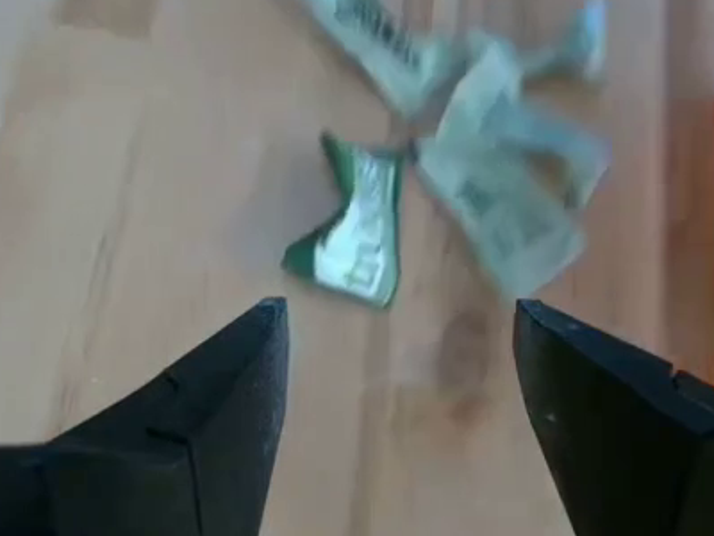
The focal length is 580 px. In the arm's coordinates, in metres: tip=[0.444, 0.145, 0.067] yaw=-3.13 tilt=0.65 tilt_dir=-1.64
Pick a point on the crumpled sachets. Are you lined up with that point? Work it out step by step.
Crumpled sachets: pixel (461, 111)
Spot straight below the gripper: (366, 350)
Error right in the image: about 0.033 m
Error up in the image: about 0.081 m
Image right, in the arm's axes = (cos(yaw), sin(yaw)) = (cos(-3.13), sin(-3.13)) = (-1.000, -0.012)
Image up, in the arm's axes = (-sin(yaw), cos(yaw)) = (0.012, -1.000)
Move = error right * image right + error up * image up = 0.033 * (-1.000, -0.012) + 0.081 * (0.012, -1.000) = (-0.032, -0.081) m
Goal = tip + move = (0.444, 0.145) + (-0.032, -0.081) = (0.412, 0.064) m
Distance to move = sqrt((-0.032)^2 + (-0.081)^2) = 0.087 m
Lined up (within 0.02 m)? 0.087 >= 0.02, so no
